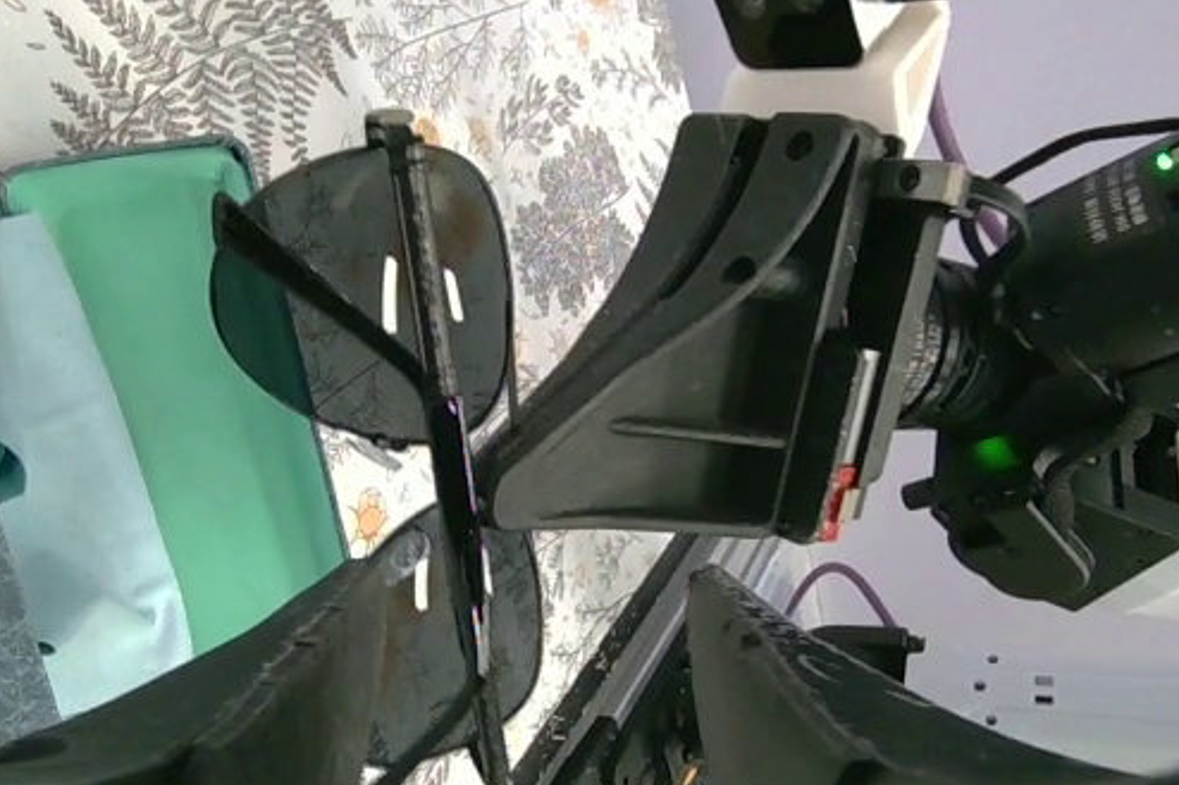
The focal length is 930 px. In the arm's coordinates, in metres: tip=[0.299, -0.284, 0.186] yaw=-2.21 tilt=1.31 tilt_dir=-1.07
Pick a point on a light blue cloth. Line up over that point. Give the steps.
Light blue cloth: at (79, 526)
Going straight down, the gripper lands at: (50, 599)
Offset right in the picture: about 0.017 m
Offset up in the picture: about 0.020 m
Picture right, in the arm's axes = (cos(yaw), sin(yaw)) = (cos(-2.21), sin(-2.21)) = (-0.597, -0.803)
Picture up, in the arm's axes = (-sin(yaw), cos(yaw)) = (0.803, -0.597)
Move = offset right * picture right + offset up * picture up = 0.017 * (-0.597, -0.803) + 0.020 * (0.803, -0.597) = (0.006, -0.026) m
New position = tip + move = (0.299, -0.284) + (0.006, -0.026) = (0.305, -0.310) m
Distance to move = sqrt(0.006^2 + (-0.026)^2) = 0.027 m
Lined up before the move (within 0.02 m)? 0.027 >= 0.02, so no
